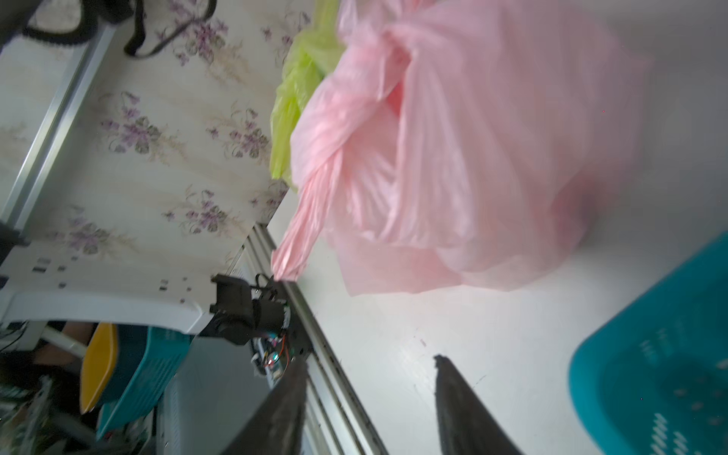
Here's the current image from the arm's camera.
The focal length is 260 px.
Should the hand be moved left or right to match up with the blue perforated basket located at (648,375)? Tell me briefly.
Right, judging by the image.

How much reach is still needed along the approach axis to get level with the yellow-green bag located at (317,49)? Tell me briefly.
Close to 11.9 inches.

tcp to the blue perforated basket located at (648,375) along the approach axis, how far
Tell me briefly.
2.0 inches or so.

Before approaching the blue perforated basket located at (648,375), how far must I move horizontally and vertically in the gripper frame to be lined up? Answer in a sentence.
You'd move 7.5 inches right and 2.9 inches down.

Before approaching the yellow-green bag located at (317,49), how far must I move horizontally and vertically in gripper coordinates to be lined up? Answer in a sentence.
It's 2.5 inches left and 5.0 inches up.

